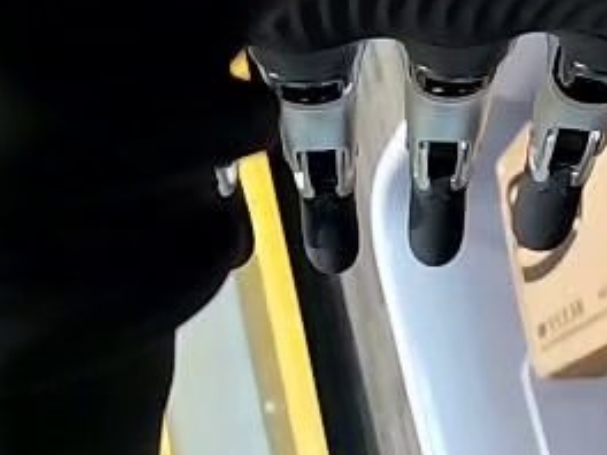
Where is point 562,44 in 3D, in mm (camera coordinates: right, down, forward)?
(41, -28, 118)

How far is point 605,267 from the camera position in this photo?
34.0 centimetres

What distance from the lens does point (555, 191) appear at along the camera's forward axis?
0.497 feet

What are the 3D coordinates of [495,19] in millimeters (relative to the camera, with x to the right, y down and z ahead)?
(23, -24, 89)

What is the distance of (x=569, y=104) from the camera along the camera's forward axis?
12.9cm

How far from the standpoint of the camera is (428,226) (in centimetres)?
16.8

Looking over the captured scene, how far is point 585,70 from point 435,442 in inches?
13.99

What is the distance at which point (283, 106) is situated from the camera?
13.9cm

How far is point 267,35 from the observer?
106 mm

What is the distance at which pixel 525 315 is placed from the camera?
398 mm

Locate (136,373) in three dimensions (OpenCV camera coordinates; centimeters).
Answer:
(-1.5, 1.3, 6.4)

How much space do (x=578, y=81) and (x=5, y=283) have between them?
0.098 m

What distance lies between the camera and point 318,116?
0.462ft

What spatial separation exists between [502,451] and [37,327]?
0.420m

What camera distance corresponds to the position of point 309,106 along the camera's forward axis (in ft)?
0.453
